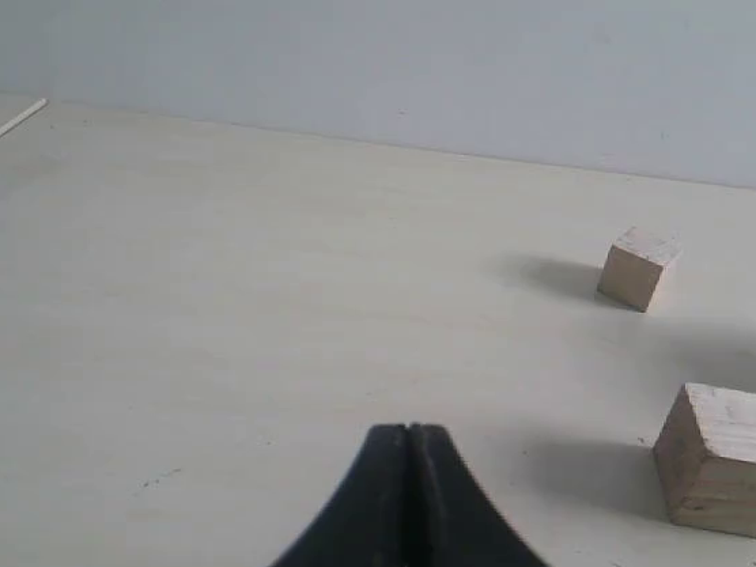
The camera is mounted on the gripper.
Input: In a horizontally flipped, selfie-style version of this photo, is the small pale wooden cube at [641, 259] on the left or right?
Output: left
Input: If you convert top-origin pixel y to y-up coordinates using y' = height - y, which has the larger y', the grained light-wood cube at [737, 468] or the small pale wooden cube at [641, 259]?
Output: the small pale wooden cube
